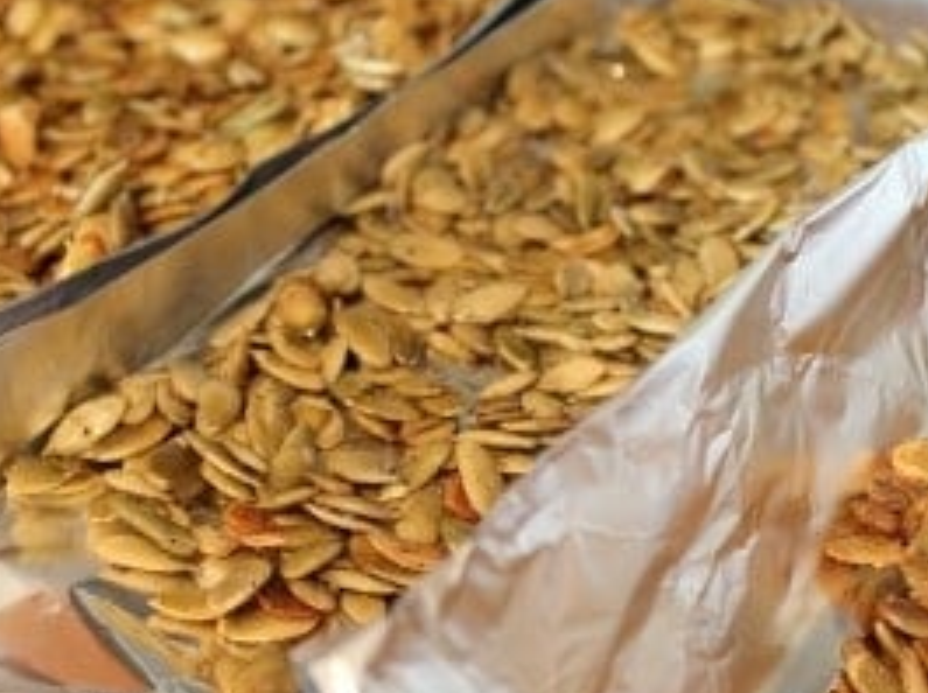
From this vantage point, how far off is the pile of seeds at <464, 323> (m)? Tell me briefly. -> The camera is separated from the pile of seeds at <464, 323> by 0.682 m.
